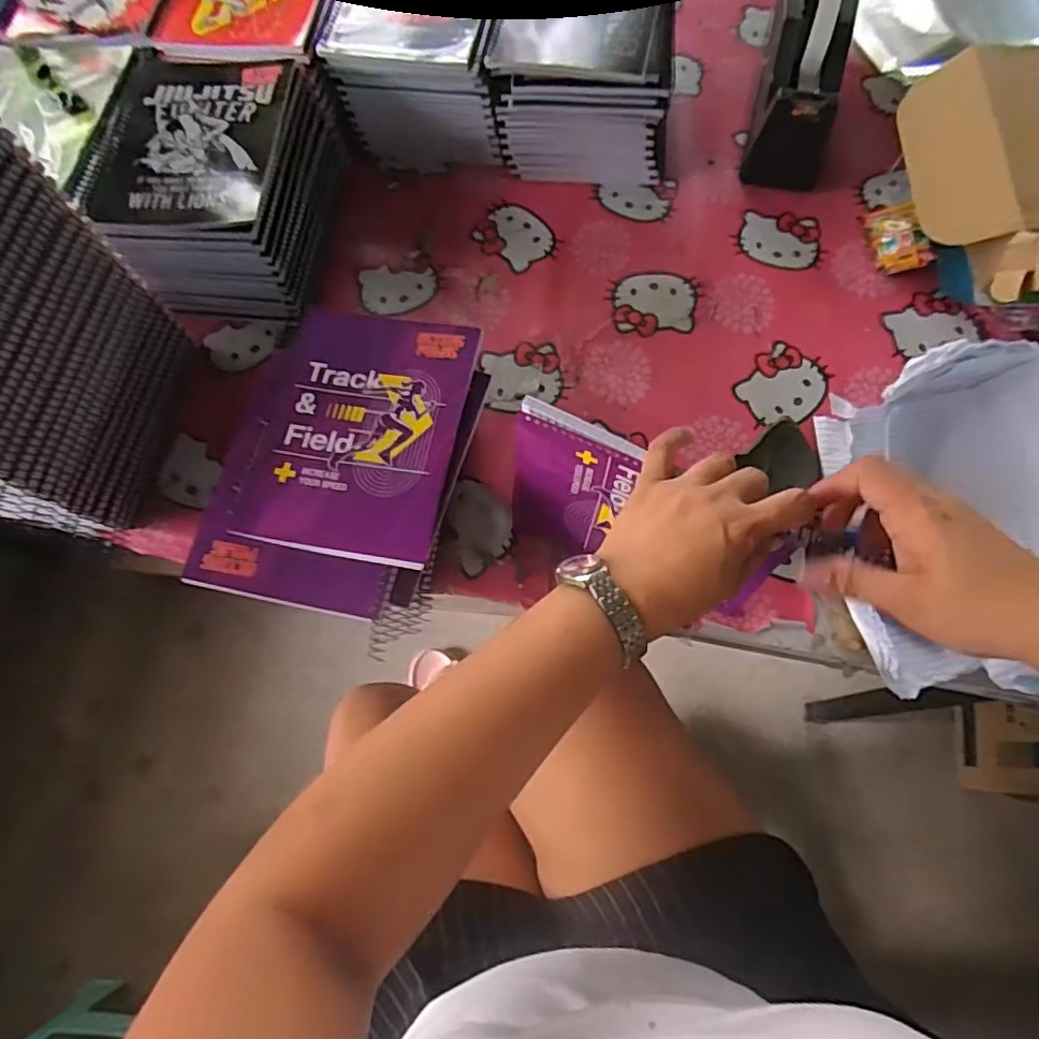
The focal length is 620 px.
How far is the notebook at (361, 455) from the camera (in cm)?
47.7
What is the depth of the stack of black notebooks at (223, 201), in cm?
58.9
